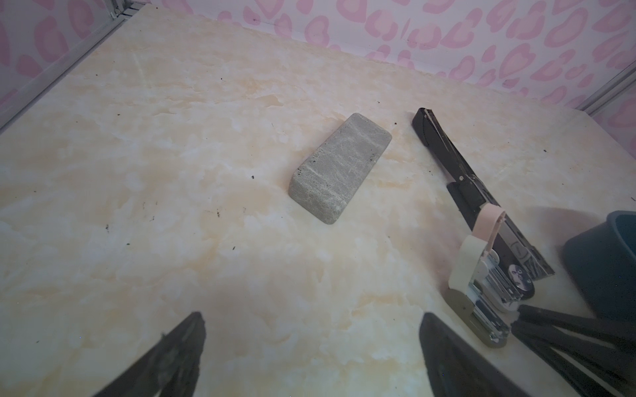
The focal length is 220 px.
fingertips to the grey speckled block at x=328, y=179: 166 mm.
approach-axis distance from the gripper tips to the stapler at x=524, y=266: 128 mm.
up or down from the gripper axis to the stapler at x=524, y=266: Down.
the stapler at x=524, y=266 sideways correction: 246 mm to the right.
